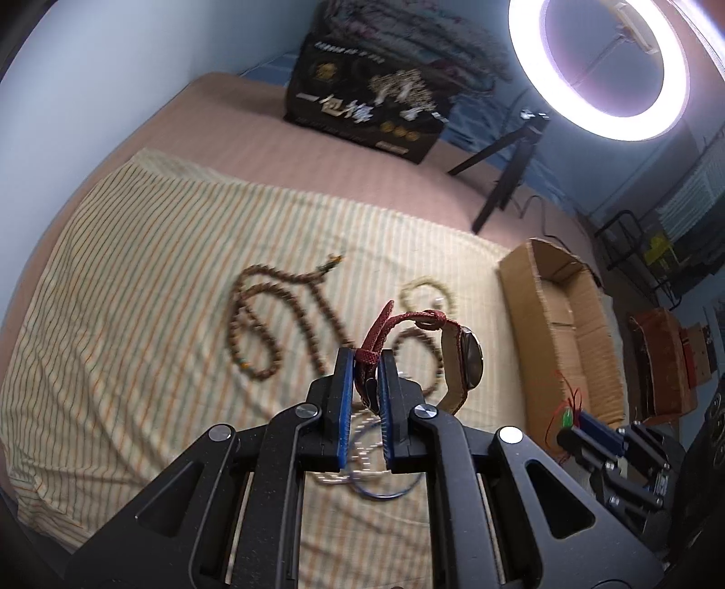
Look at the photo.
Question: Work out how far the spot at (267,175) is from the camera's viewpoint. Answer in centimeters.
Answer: approx. 29.2 centimeters

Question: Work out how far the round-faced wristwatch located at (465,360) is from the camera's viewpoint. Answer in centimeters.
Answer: approx. 11.9 centimeters

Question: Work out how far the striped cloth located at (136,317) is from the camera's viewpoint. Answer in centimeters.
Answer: approx. 17.3 centimeters

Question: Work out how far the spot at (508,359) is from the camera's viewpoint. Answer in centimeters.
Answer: approx. 27.3 centimeters

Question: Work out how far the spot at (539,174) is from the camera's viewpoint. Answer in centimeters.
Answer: approx. 68.0 centimeters

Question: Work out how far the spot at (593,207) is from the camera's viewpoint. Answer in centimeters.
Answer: approx. 153.2 centimeters

